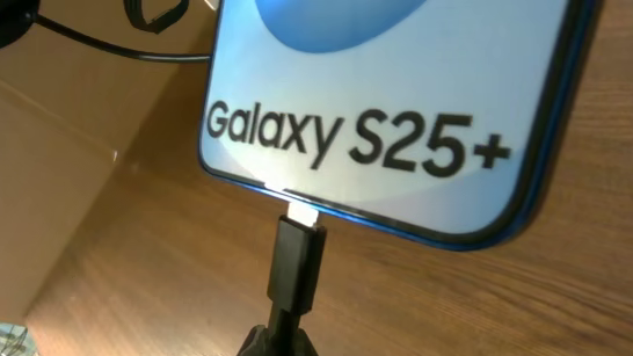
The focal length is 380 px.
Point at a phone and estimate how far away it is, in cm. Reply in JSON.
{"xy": [386, 103], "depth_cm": 6.6}
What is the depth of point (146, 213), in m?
0.668
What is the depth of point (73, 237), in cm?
79.3
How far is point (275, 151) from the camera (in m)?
0.080
